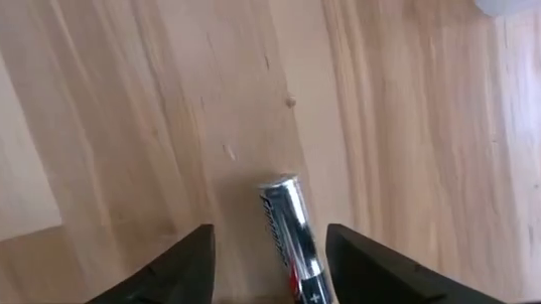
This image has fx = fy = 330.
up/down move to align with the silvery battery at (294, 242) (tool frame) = Down 3 mm
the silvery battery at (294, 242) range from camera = 113 mm
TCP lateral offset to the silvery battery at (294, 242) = Right 7 mm
